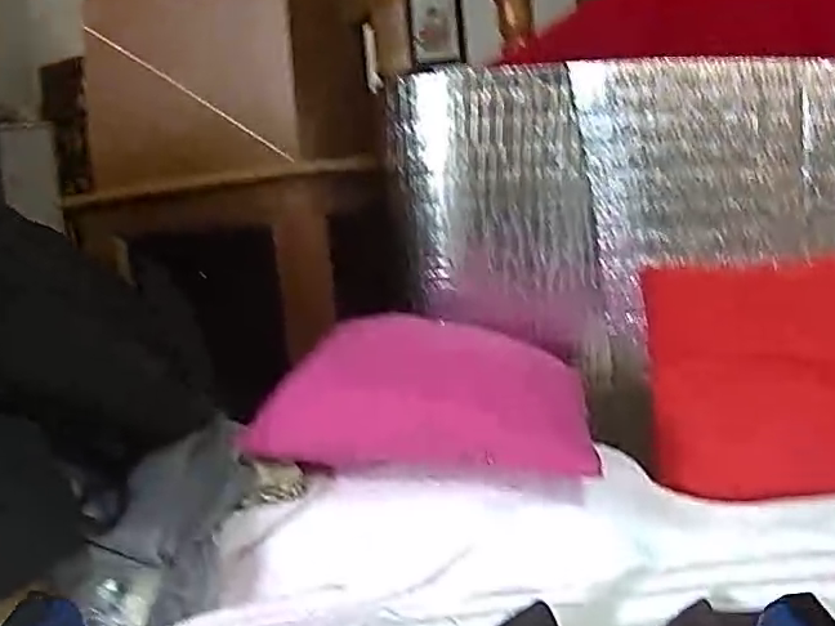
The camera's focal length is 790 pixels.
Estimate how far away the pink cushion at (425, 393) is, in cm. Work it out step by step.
Physical size ≈ 36.1 cm
Edge pixels: (277, 387), (582, 400)
Size in the image = sqrt((582 - 277)^2 + (400 - 387)^2) = 305 px
Distance from the camera = focal length * physical size / size in the image = 790 * 36.1 / 305 = 93.5 cm
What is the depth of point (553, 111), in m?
1.171
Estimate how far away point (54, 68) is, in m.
4.560
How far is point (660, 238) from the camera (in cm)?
118.5
